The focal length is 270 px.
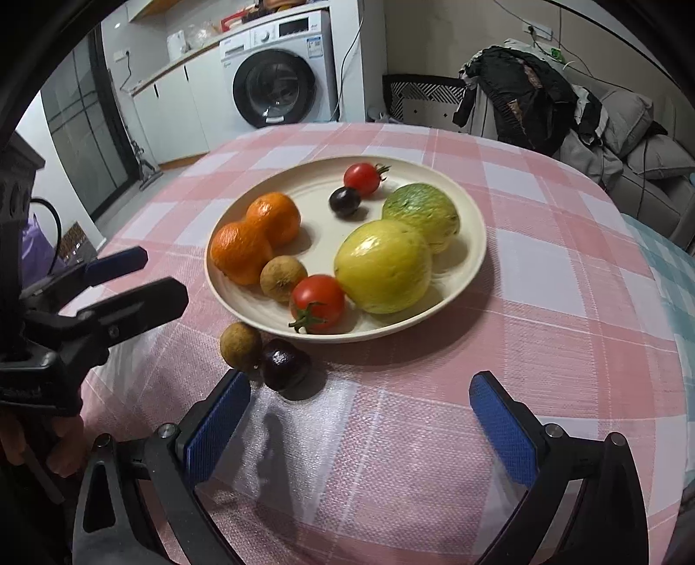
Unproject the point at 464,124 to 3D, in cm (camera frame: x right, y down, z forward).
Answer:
(65.8, -110.2, 130.4)

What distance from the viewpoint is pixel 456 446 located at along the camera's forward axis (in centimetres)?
11.6

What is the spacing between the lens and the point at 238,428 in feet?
0.412

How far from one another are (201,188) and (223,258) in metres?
0.228

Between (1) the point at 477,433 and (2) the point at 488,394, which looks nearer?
(2) the point at 488,394

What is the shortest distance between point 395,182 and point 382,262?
0.154 metres

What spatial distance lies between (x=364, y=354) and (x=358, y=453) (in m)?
0.057

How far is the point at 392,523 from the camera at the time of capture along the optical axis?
0.094m

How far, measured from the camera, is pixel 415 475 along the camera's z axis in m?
0.109

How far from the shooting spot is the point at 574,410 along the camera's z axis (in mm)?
115

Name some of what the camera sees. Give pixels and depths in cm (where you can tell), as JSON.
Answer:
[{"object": "washing machine", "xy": [282, 74]}, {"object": "dark grape", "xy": [284, 364], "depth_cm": 13.0}, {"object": "cream plate", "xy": [473, 244], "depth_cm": 17.6}, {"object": "brown longan", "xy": [283, 272], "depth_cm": 15.6}]

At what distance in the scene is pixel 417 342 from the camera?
0.154 metres

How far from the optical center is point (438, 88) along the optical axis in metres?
1.510

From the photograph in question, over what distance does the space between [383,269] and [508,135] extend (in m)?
1.106

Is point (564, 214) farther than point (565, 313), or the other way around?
point (564, 214)

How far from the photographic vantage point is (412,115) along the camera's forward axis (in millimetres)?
1783

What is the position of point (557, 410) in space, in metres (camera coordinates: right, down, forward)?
(0.120, 0.067, 0.118)

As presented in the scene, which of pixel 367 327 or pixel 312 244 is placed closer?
pixel 367 327
